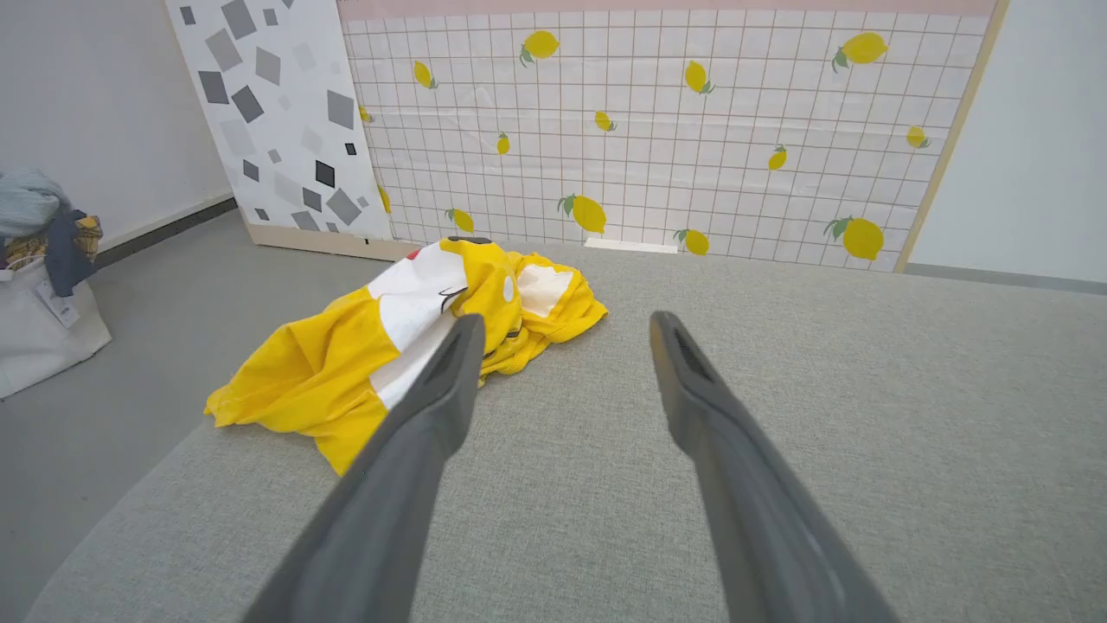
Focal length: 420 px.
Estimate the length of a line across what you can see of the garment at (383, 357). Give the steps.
Physical span ≈ 24.9 cm
Edge pixels: (265, 427), (550, 261)
Span in pixels = √((550 - 265)² + (427 - 261)²) = 330 px
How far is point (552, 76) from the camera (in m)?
0.864
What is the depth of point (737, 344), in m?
0.329
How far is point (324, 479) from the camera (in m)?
0.253
